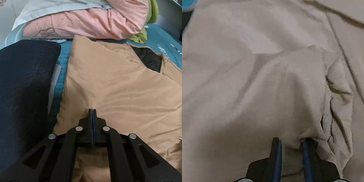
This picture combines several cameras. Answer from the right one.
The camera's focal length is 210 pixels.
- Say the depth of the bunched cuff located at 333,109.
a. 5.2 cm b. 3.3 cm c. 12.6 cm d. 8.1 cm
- c
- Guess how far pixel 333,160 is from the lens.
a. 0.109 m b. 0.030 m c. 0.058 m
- a
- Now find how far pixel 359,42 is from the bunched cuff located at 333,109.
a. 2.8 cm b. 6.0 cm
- b
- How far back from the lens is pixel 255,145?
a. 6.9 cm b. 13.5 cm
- b
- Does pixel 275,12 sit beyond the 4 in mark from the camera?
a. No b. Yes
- b
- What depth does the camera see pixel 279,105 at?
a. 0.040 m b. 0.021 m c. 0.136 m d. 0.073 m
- c
